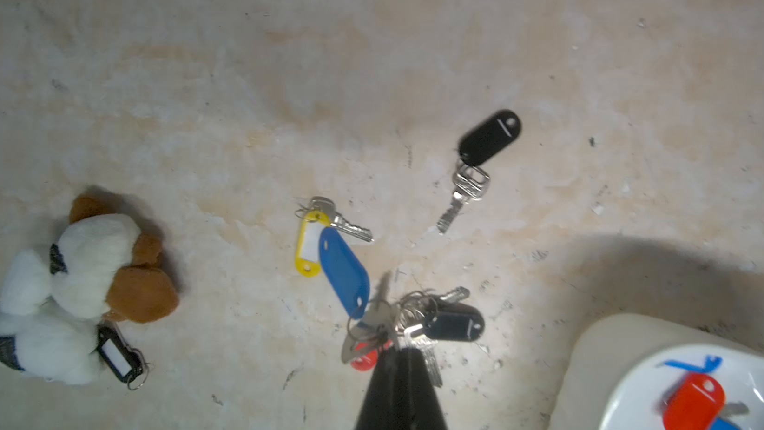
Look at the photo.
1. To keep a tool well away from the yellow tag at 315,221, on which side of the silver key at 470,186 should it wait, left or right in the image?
right
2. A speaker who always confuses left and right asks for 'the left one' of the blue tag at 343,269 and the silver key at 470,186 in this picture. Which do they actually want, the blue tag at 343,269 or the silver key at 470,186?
the silver key
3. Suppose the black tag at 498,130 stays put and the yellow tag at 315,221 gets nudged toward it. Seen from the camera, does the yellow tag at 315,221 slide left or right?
right
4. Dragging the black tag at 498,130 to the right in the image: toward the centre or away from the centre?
away from the centre
